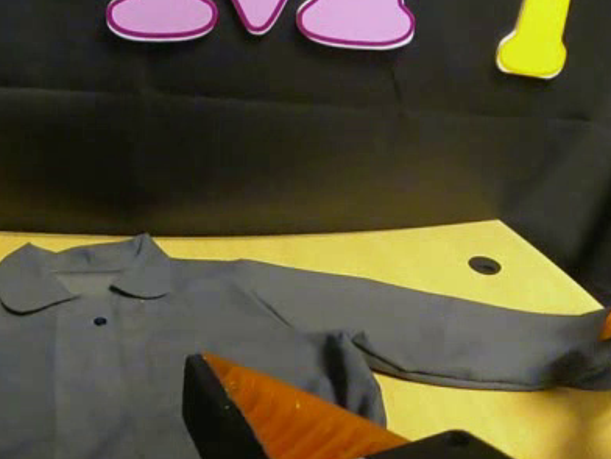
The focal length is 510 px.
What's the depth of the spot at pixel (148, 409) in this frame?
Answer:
~374 mm.
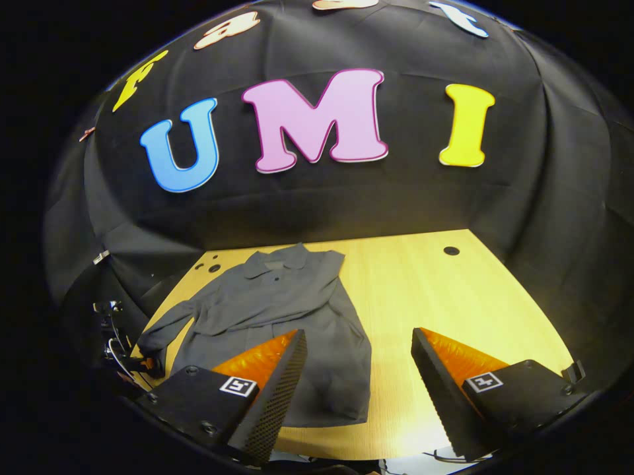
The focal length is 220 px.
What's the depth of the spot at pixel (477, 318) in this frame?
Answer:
~318 mm.
